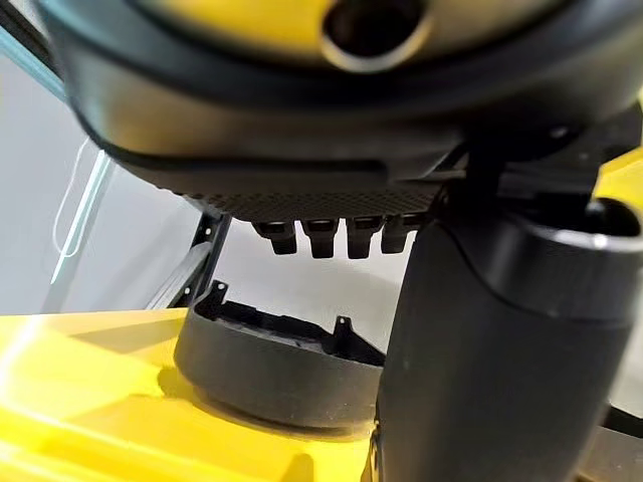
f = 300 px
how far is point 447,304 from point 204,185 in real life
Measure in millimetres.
approx. 57 millimetres
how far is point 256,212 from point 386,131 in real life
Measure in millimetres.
approx. 47 millimetres
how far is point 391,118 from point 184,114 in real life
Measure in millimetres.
approx. 35 millimetres
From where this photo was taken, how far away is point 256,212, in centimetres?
approx. 8.7 centimetres
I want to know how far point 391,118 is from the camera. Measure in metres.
approx. 0.052 metres
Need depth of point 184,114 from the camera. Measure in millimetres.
approx. 52 millimetres
